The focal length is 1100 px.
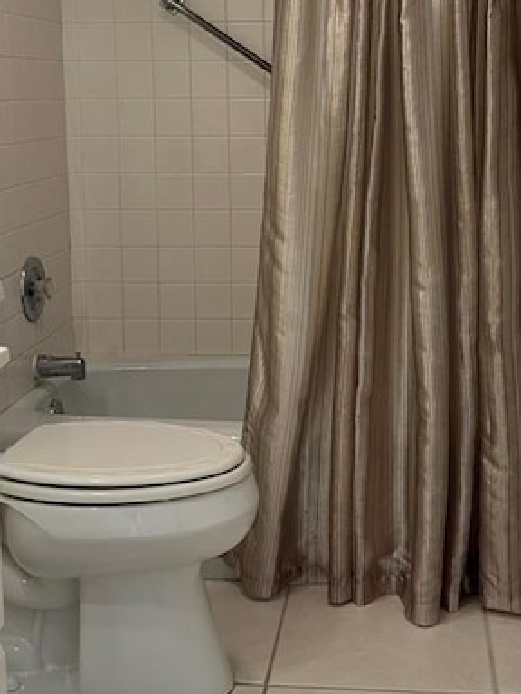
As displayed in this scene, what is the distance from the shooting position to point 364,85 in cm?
224

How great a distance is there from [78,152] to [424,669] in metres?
1.69

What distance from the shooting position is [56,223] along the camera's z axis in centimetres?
301

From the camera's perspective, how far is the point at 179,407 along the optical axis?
311 centimetres

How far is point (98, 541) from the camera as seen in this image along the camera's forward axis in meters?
1.99

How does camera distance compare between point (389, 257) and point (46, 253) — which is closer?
point (389, 257)

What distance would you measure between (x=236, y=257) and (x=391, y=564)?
3.35ft

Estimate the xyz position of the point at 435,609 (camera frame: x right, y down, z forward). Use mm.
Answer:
(370, 547, 2378)

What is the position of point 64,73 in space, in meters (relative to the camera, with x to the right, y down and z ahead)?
(-0.55, -0.77, 3.03)

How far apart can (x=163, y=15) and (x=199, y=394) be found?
106 cm

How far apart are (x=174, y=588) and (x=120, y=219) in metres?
1.32

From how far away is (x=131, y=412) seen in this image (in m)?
3.11

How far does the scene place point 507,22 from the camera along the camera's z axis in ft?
7.17

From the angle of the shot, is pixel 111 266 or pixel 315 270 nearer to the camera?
pixel 315 270

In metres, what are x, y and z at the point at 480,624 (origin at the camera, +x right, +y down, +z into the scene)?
(0.46, 0.58, 2.38)

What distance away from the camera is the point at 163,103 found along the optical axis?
303 centimetres

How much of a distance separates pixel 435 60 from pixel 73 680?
140 centimetres

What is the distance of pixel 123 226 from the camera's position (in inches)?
123

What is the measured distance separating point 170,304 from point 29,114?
70cm

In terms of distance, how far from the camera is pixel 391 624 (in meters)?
2.39

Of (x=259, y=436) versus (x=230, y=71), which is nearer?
(x=259, y=436)
